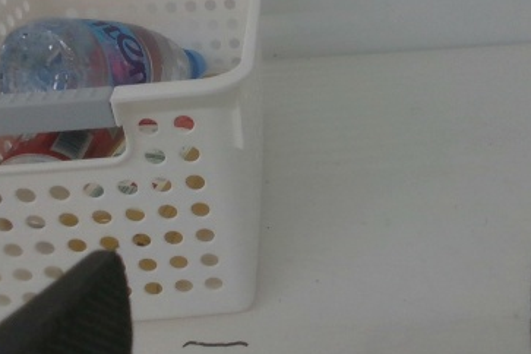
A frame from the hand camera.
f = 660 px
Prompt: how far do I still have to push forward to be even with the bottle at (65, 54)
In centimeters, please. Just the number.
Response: 27.0

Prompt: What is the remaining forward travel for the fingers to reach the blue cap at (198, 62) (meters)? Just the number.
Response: 0.371

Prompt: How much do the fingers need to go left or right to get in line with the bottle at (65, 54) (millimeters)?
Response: left by 144

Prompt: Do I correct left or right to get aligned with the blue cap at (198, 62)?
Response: left

